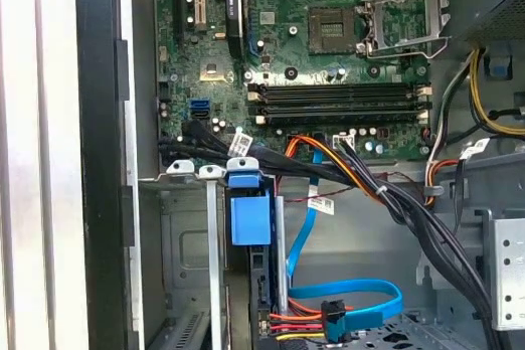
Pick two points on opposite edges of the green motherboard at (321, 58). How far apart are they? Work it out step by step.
Real size ≈ 24.1 cm
Opposite edges: (158, 58), (425, 58)
Apparent size = 425 − 158 = 267 px
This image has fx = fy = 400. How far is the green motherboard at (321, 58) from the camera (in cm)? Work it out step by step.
Distance from the camera = focal length × real size / apparent size = 400 × 24.1 / 267 = 36.1 cm
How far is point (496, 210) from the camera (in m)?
0.268
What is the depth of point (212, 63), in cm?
35.8
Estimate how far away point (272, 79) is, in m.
0.359
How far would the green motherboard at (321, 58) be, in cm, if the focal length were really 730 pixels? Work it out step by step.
Distance from the camera = focal length × real size / apparent size = 730 × 24.1 / 267 = 65.9 cm
